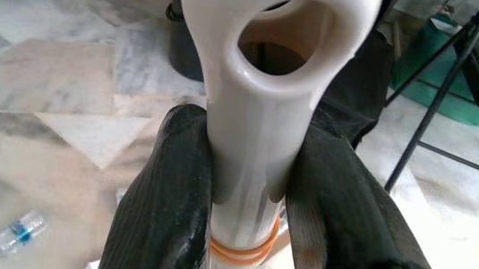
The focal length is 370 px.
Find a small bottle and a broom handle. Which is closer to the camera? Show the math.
Small bottle: at (13, 234), depth: about 71.0 cm
Broom handle: at (282, 25), depth: about 6.8 cm
Compare the depths: 6.8 < 71.0
Answer: broom handle
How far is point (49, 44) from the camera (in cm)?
109.1
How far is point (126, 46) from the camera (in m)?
1.170
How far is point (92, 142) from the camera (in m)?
0.910
